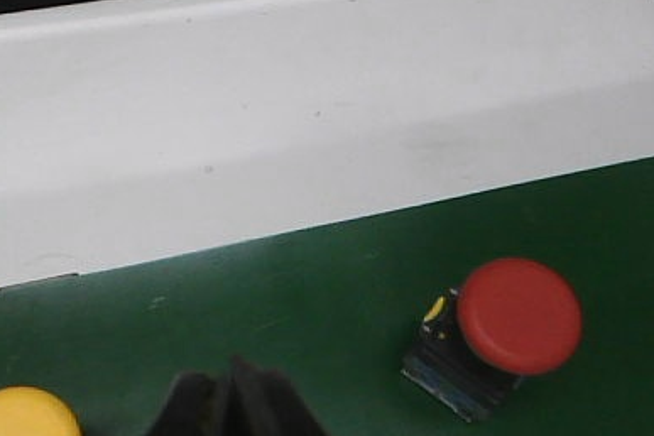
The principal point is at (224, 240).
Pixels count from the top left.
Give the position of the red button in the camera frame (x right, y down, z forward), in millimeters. (99, 23, 282)
